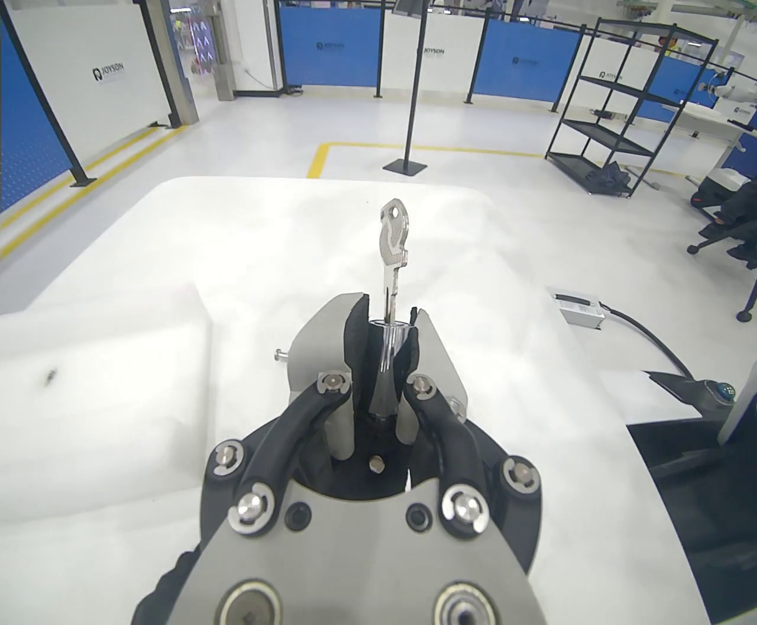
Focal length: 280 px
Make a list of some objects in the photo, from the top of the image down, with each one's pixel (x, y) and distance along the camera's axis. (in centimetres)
white partition panel: [451, 43]; 376.2 cm
blue partition panel: [332, 46]; 383.6 cm
white partition panel: [604, 60]; 372.0 cm
blue partition panel: [529, 61]; 381.5 cm
black pole stand: [403, 166]; 229.7 cm
black metal shelf rack: [579, 168]; 230.0 cm
white desk: [262, 256]; 36.2 cm
white plastic box: [103, 402]; 21.1 cm

